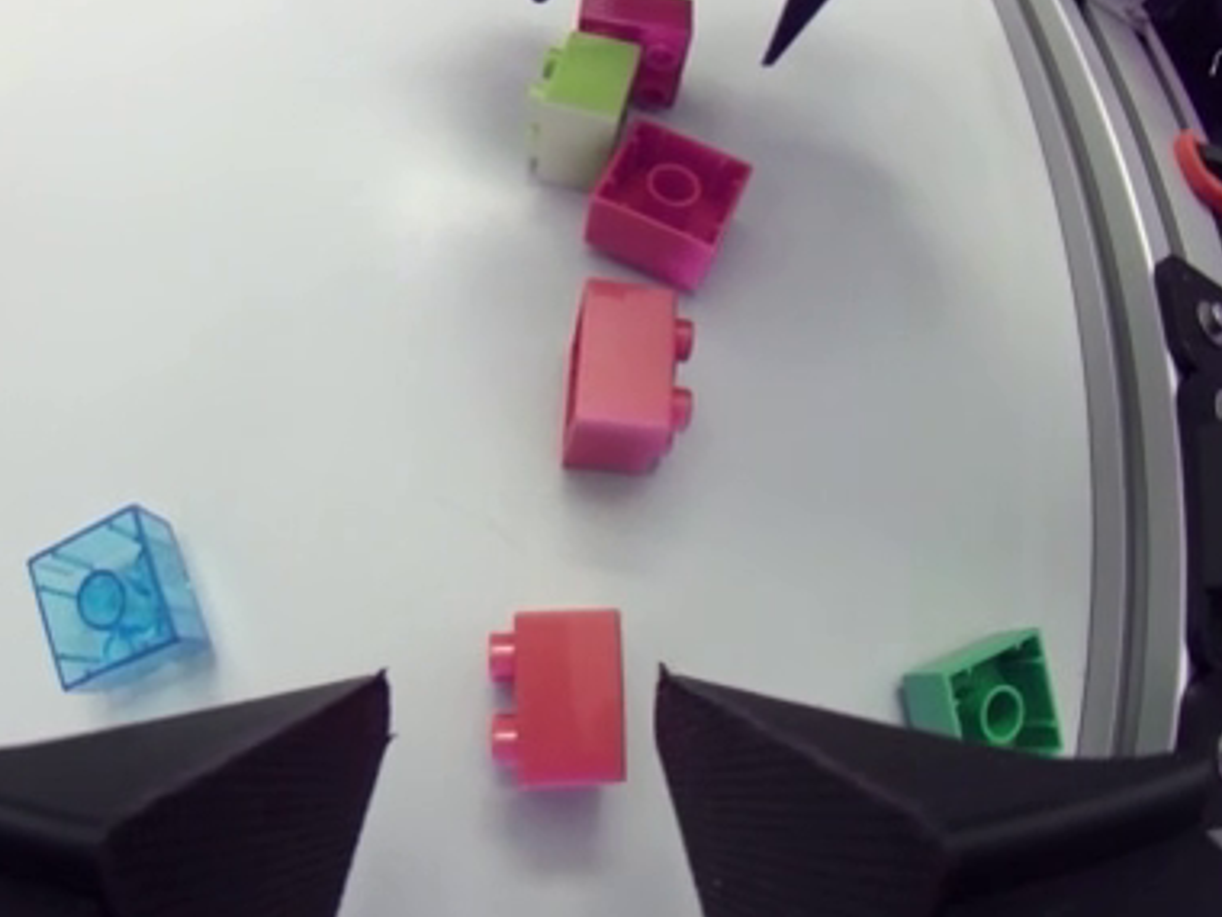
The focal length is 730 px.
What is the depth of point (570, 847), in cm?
14.7
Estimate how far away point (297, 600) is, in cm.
15.8
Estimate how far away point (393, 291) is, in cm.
17.7
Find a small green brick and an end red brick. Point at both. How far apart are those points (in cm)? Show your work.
Small green brick: at (985, 690), depth ~ 13.7 cm
End red brick: at (557, 690), depth ~ 12.5 cm
Difference in the image plane ~ 10.0 cm
Depth difference = 13.7 - 12.5 = 1.2 cm
Total distance = sqrt(difference in the image plane**2 + depth difference**2) = sqrt(10.0**2 + 1.2**2) = 10.1 cm
